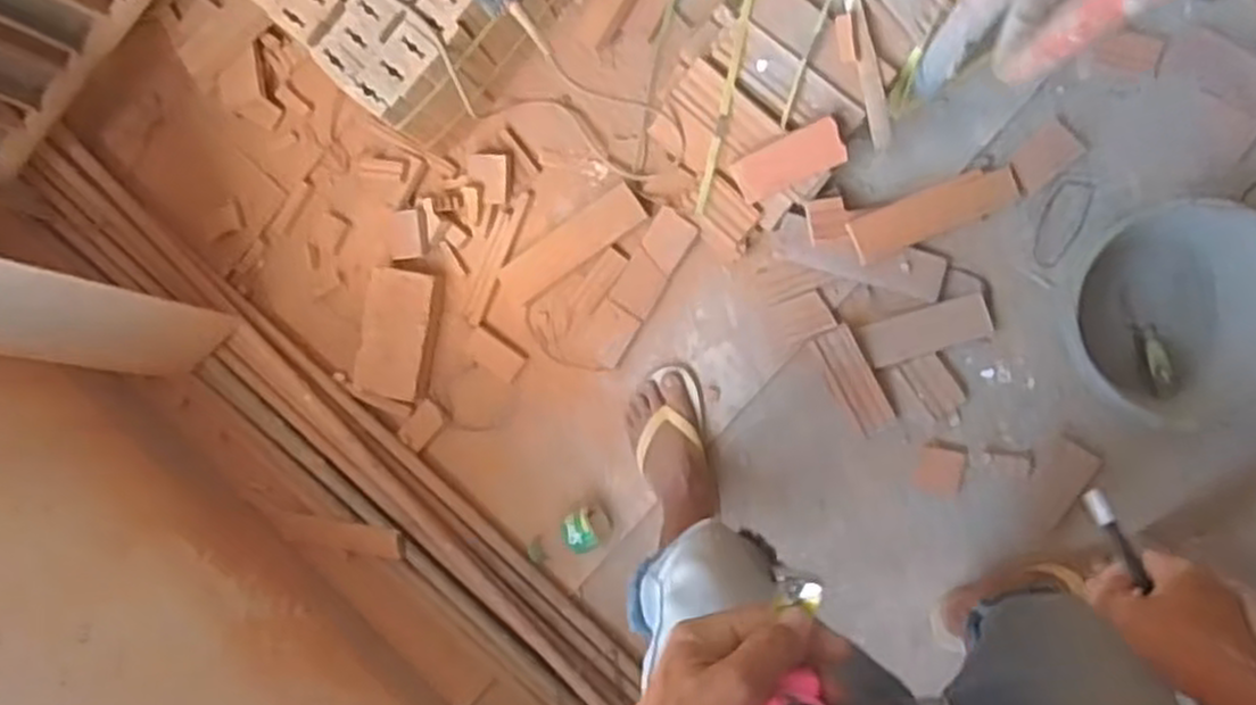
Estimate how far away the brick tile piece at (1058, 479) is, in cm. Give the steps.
Edges: (1084, 446), (1025, 529)
Physical size ≈ 13.9 cm
Size in the image = √((1084 − 1025)² + (529 − 446)²) = 102 px
Focal length ≈ 870 px
Distance = focal length × physical size / size in the image = 870 × 13.9 / 102 = 118.6 cm
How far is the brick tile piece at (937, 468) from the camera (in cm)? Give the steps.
Edges: (947, 447), (934, 494)
Physical size ≈ 6.8 cm
Size in the image = √((947 − 934)² + (494 − 447)²) = 49 px
Distance = focal length × physical size / size in the image = 870 × 6.8 / 49 = 120.7 cm
